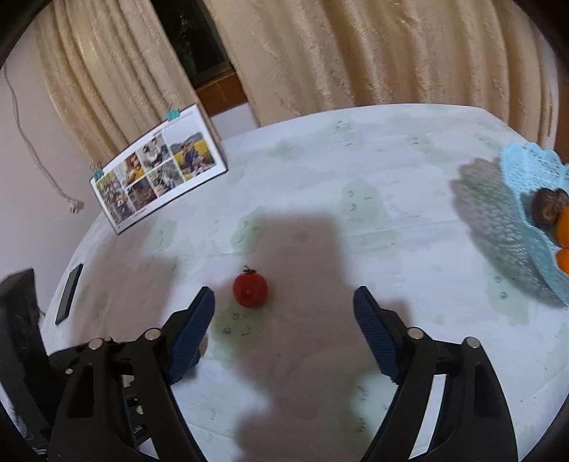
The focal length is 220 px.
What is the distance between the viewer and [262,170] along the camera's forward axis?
0.331 m

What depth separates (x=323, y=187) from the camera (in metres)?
0.250

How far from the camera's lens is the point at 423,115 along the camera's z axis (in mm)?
305

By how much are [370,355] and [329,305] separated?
0.163ft

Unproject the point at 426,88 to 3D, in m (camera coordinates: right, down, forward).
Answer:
(0.400, -0.398, 0.402)

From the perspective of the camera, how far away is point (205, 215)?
0.299 meters

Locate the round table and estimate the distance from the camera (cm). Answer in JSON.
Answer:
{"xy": [355, 160], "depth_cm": 26.9}

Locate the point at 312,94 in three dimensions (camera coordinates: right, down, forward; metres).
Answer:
(0.084, -0.380, 0.508)

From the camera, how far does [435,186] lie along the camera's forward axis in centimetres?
19.3

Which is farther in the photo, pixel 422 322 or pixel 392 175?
pixel 392 175

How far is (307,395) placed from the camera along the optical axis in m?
0.112

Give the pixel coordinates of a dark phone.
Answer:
(69, 293)

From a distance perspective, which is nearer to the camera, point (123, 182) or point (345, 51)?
point (123, 182)

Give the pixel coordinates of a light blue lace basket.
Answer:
(526, 213)

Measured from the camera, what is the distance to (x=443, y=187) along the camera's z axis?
0.613ft

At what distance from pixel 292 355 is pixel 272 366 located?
17 millimetres

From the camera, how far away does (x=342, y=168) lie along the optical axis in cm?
26.5

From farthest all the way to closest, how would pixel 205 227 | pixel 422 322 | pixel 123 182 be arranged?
1. pixel 123 182
2. pixel 205 227
3. pixel 422 322

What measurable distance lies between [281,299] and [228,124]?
0.712m

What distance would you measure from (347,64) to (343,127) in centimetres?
34.6
